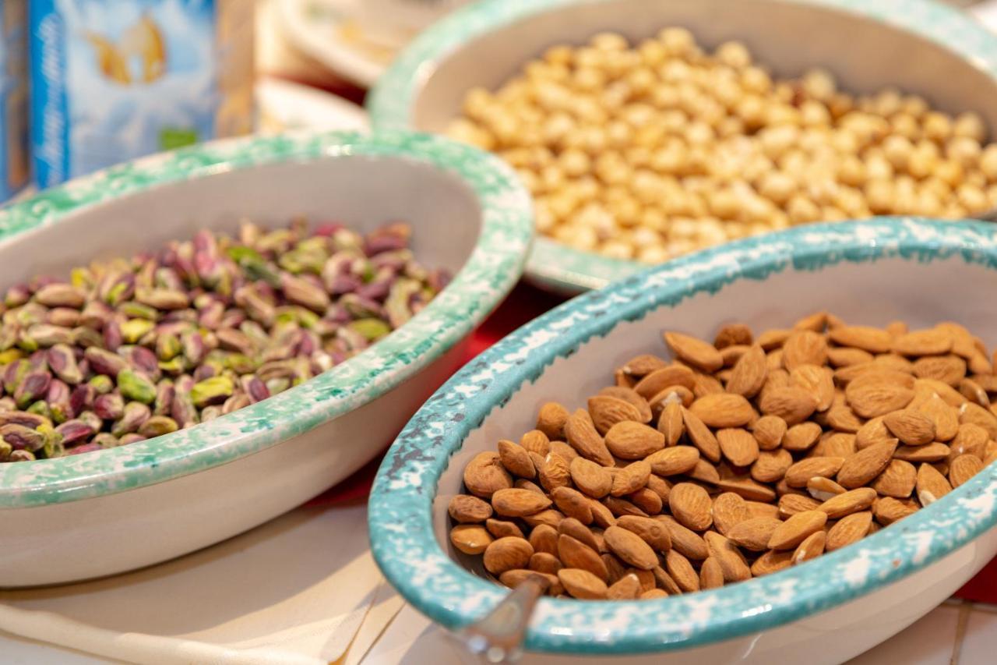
How far is the point at (838,396) from the almond at (878,394) (metres)?
0.019
Next, the distance between the point at (353,182) and the metal spoon handle at (505,624). [metres]
0.307
Guess how far the almond at (878,394) is from the lens. [metres]
0.581
Could you work out the distance between the point at (919,553) and the point at (878,479) (metres)?
0.067
